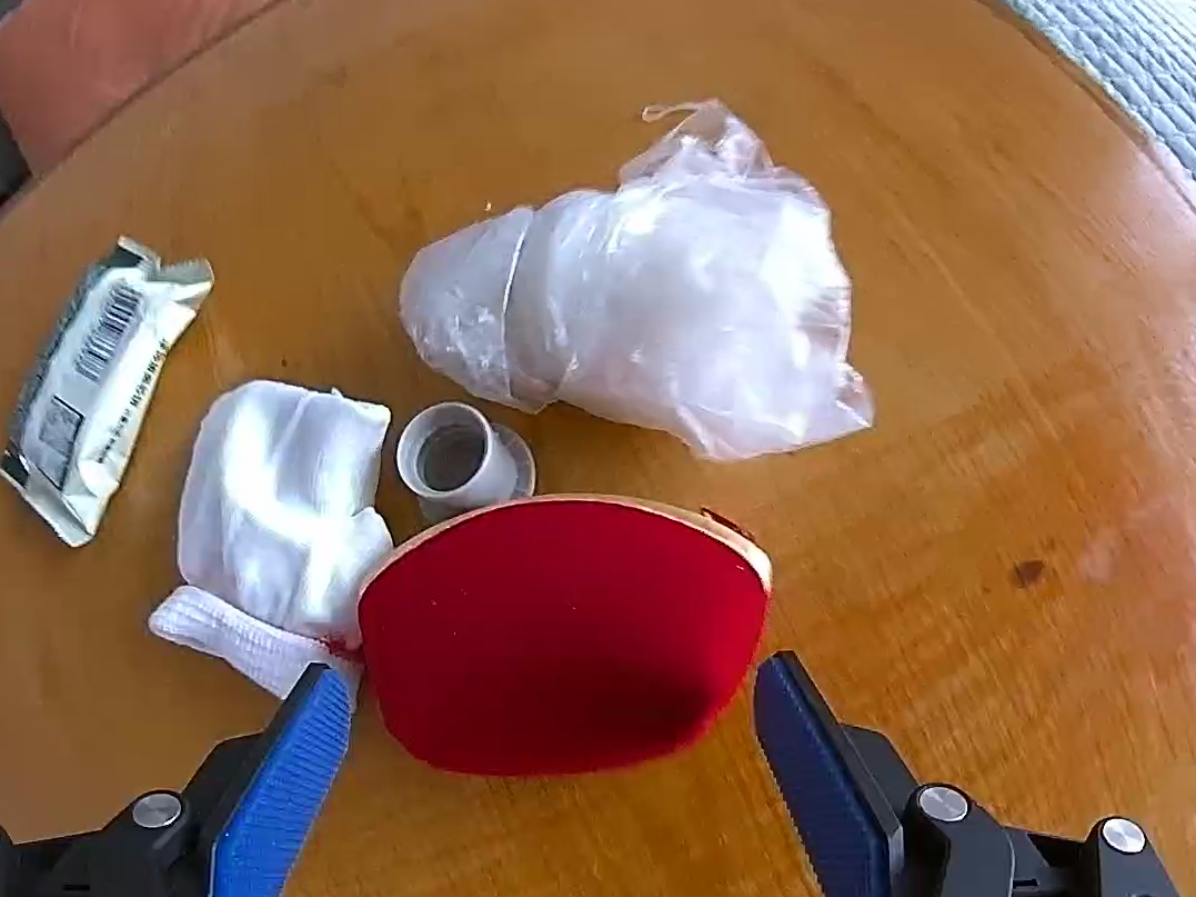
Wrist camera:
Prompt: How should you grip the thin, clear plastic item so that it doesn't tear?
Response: Gently, with a light pinch.

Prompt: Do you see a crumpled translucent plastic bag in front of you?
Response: Yes, a crumpled translucent plastic bag is lying there.

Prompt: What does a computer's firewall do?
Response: Filters network traffic.

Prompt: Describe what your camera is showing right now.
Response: Two blue-padded gripper fingers are on either side of a red object with a pale rim on a wooden table, with a white cloth item, a small hollow whitish piece, a clear plastic bag and a wrapped packet nearby.

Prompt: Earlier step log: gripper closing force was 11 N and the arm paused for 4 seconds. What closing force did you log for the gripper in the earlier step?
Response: The logged gripper closing force was 11 N.

